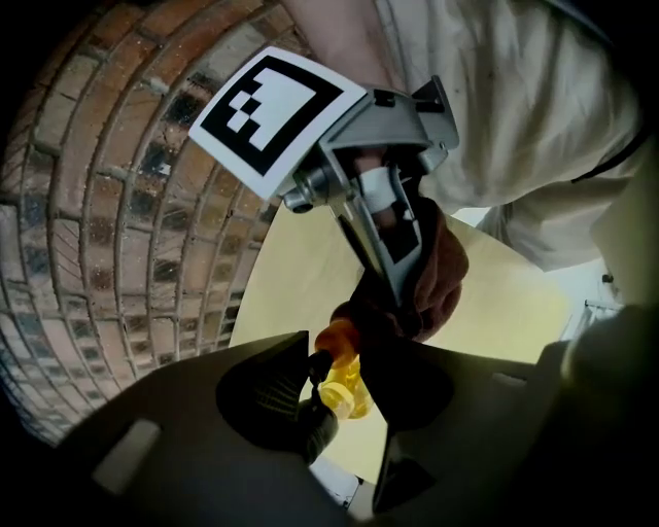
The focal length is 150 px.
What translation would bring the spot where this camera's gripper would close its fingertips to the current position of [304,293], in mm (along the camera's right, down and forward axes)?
(-60, 15, 189)

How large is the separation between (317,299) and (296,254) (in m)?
0.10

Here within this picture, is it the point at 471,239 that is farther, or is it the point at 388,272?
the point at 471,239

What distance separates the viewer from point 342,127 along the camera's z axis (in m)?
0.06

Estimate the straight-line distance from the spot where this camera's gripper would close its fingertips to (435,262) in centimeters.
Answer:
9.1

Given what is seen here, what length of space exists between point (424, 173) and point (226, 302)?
460 millimetres

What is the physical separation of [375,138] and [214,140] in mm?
90

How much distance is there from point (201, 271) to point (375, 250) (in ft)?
1.11

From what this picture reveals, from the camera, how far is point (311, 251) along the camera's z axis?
11.81 inches

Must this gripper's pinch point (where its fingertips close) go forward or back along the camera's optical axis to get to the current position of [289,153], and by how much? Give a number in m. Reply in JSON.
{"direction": "back", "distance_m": 0.044}

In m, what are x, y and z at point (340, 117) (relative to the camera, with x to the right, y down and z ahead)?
(0.005, -0.071, 0.062)

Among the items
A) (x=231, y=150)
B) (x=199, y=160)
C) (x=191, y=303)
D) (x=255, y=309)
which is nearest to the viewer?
(x=231, y=150)

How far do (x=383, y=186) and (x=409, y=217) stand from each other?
28mm

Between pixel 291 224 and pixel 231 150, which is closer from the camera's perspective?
pixel 231 150

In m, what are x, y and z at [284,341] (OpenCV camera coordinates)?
(-0.020, 0.036, 0.063)

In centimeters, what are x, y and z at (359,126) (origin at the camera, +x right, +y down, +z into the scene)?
(1.5, -6.9, 6.6)

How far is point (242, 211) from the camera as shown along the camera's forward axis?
28.6 cm

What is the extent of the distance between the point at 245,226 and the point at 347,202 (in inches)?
11.56

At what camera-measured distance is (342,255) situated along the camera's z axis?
27.1 centimetres

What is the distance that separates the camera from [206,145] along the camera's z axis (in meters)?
0.06

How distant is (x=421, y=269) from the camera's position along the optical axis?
112 mm

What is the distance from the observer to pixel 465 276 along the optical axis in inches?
7.06

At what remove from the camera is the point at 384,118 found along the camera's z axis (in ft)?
0.22

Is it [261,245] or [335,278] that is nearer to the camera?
[335,278]

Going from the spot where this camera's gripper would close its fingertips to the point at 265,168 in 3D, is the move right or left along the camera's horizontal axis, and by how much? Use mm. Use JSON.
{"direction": "left", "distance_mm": 41}

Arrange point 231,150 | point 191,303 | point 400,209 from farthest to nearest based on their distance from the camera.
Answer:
point 191,303, point 400,209, point 231,150

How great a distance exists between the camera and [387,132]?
2.70 inches
